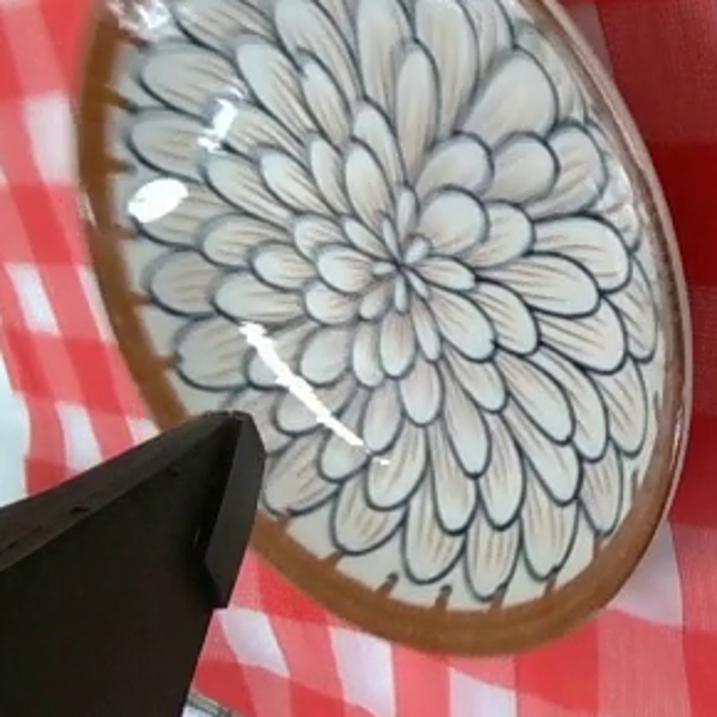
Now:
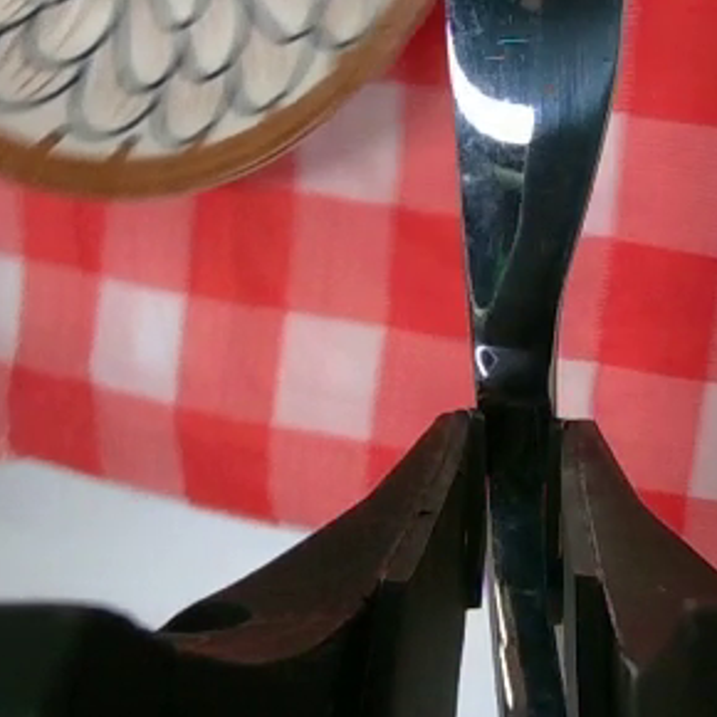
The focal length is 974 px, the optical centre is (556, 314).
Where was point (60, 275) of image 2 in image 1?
[418, 664]
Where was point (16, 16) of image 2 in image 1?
[352, 467]
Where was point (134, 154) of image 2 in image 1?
[451, 604]
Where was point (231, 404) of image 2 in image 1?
out of view
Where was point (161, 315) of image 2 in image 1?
[498, 706]
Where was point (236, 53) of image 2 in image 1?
[518, 507]
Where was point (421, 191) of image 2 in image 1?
[704, 617]
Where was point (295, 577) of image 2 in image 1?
on the gripper
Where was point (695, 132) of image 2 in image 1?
out of view
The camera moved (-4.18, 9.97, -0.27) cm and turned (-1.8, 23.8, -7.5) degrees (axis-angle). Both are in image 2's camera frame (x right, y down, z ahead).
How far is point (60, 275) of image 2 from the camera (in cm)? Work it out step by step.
Match in image 1: (418, 664)
Lens distortion: small
With the camera's turn undone = (418, 664) rotated by (1.8, -23.8, 7.5) degrees = (-98, 634)
Shift in y = 634 - 275 = 359 px
Pixels from centre = 634 - 314 = 320 px
Depth = (focal length * move down - pixels from centre * move ahead) / shift = (974 * 9.97 - 320 * (-0.27)) / 359 = (9710.78 - (-86.4)) / 359 = 9797.18 / 359 = 27.3 cm
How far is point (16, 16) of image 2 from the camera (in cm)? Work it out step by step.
Match in image 1: (352, 467)
Lens distortion: too large to triangulate
Depth by eye: about 25.1 cm
